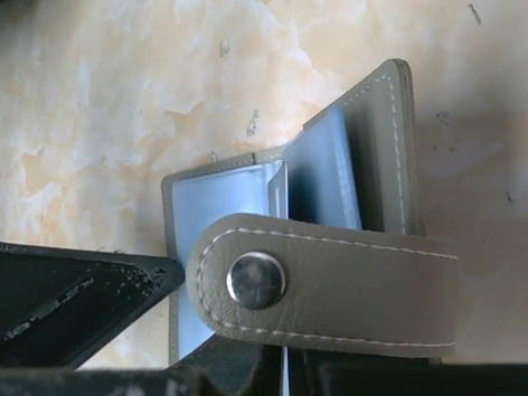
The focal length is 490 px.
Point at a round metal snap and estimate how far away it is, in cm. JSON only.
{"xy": [256, 272], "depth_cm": 8.3}
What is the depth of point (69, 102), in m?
0.280
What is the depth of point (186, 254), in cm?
21.0
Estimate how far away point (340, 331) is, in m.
0.084
